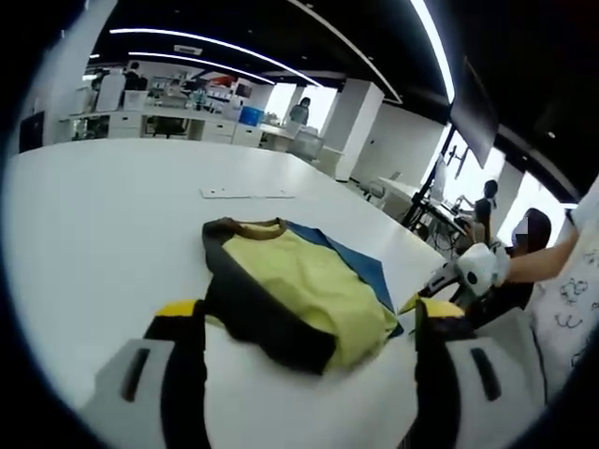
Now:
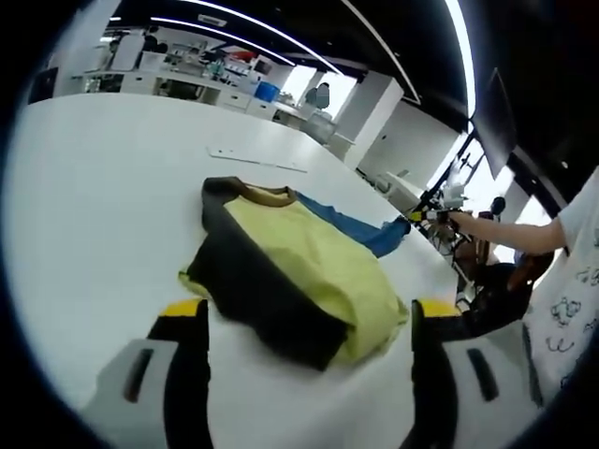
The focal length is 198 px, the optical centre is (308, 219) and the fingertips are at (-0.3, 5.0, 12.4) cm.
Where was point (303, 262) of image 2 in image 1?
[295, 288]
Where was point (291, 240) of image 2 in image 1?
[284, 269]
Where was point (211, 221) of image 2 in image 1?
[213, 262]
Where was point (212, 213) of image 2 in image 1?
[213, 255]
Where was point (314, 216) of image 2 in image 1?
[303, 241]
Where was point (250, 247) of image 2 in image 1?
[248, 281]
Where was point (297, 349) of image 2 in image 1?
[296, 359]
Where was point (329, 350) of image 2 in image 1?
[323, 357]
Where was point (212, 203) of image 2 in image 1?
[212, 246]
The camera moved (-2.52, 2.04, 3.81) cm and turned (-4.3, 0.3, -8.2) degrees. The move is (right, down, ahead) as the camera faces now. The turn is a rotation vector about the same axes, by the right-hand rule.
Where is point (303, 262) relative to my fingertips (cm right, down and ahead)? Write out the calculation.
Match in image 1: (295, 288)
Lens distortion: too large to triangulate
Depth ≈ 20.3 cm
Right of the camera = (x - centre x) · depth / focal length = (303 - 308) · 20.3 / 198 = -0.5 cm
Down from the camera = (y - centre y) · depth / focal length = (262 - 219) · 20.3 / 198 = 4.4 cm
From the fingertips = (right, down, depth) - fingertips = (-0.5, 4.4, 20.3) - (-0.3, 5.0, 12.4) = (-0.2, -0.6, 7.9) cm
Between the fingers? no
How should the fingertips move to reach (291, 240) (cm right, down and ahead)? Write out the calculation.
Match in image 1: (284, 269)
Lens distortion: too large to triangulate
Depth ≈ 28.5 cm
Right of the camera = (x - centre x) · depth / focal length = (291 - 308) · 28.5 / 198 = -2.4 cm
Down from the camera = (y - centre y) · depth / focal length = (240 - 219) · 28.5 / 198 = 3.0 cm
From the fingertips = (right, down, depth) - fingertips = (-2.4, 3.0, 28.5) - (-0.3, 5.0, 12.4) = (-2.1, -2.0, 16.1) cm
Between the fingers? no
